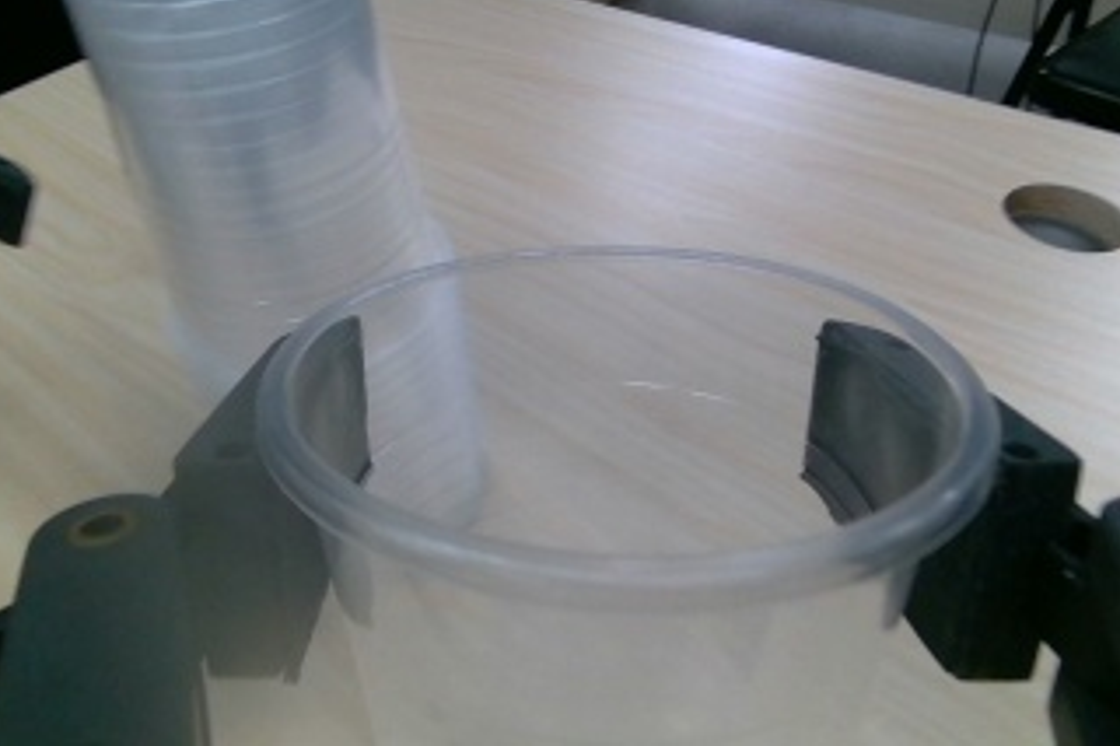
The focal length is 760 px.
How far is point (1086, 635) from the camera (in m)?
0.068
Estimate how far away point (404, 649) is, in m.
0.072
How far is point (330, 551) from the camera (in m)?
0.074
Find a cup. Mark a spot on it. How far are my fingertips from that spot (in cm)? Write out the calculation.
Where the fingertips would meet: pixel (583, 383), depth ≈ 11.2 cm
Cup: pixel (614, 583), depth ≈ 5.9 cm
Ahead = object depth − fingertip depth = 5.9 − 11.2 = -5.3 cm
Right of the fingertips ≈ -0.2 cm
Down from the fingertips ≈ 1.2 cm
Straight-line distance = √(ahead² + right² + down²) = √((-5.3)² + (-0.2)² + 1.2²) = 5.4 cm
